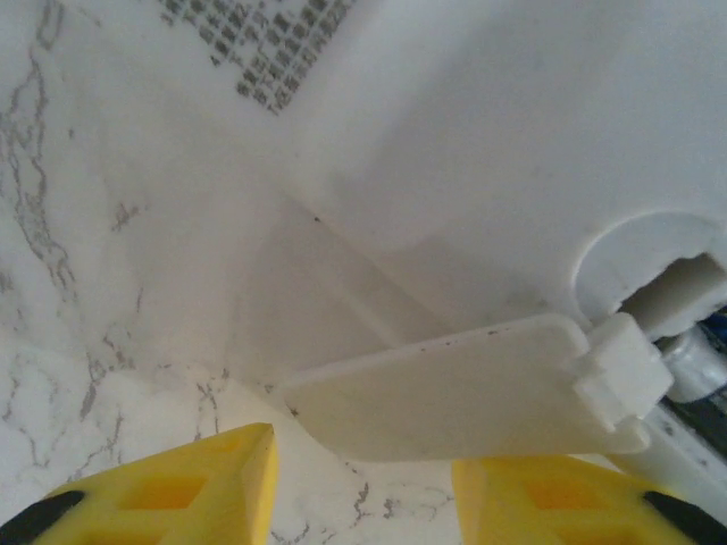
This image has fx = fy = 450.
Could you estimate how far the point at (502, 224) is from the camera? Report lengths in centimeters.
The depth is 5.3 centimeters.
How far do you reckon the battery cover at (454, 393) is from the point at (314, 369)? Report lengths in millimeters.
I get 34 millimeters.
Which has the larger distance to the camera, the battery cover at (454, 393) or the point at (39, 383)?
The point at (39, 383) is further.
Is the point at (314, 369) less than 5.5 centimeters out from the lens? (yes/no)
No
